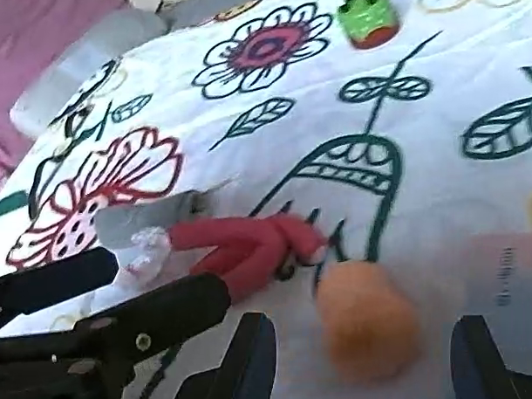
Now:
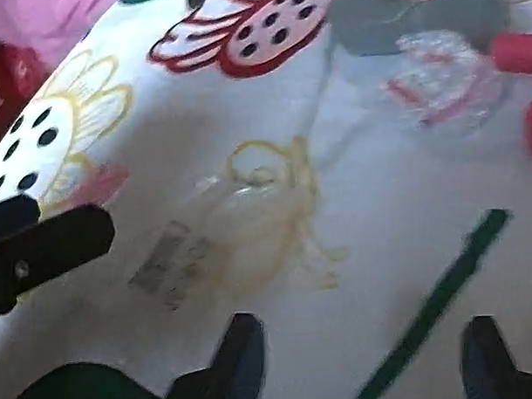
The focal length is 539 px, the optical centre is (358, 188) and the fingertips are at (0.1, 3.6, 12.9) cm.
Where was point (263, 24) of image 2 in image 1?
[71, 231]
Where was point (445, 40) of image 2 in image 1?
[154, 233]
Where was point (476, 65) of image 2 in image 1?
[170, 247]
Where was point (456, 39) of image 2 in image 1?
[159, 232]
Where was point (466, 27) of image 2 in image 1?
[164, 222]
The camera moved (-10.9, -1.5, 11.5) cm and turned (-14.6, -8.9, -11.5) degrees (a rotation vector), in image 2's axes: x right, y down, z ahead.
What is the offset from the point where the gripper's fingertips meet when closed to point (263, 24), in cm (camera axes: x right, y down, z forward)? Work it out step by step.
Match in image 1: (71, 231)
Lens distortion: too large to triangulate
Depth ≈ 30.4 cm
Right of the camera ≈ -5.6 cm
Down from the camera ≈ -9.6 cm
Offset = (right, down, depth) - fingertips = (-5.6, -9.6, 30.4) - (0.1, 3.6, 12.9) = (-5.7, -13.2, 17.5) cm
Would closing now pinch that exact spot? no
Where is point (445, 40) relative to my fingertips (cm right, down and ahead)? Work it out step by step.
Match in image 1: (154, 233)
Lens distortion: too large to triangulate
Depth ≈ 21.5 cm
Right of the camera ≈ 3.6 cm
Down from the camera ≈ -6.1 cm
Offset = (right, down, depth) - fingertips = (3.6, -6.1, 21.5) - (0.1, 3.6, 12.9) = (3.5, -9.7, 8.6) cm
Would closing now pinch that exact spot? no
